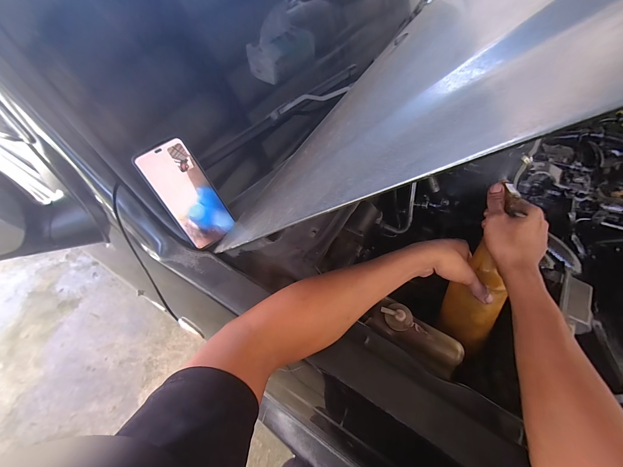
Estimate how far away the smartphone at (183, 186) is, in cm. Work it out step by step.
Edges: (154, 148), (219, 240)
True size across the view ≈ 17.4 cm
Size in the image = √((219 − 154)² + (240 − 148)²) = 113 px
Focal length ≈ 270 px
Distance = focal length × true size ÷ size in the image = 270 × 17.4 ÷ 113 = 41.6 cm
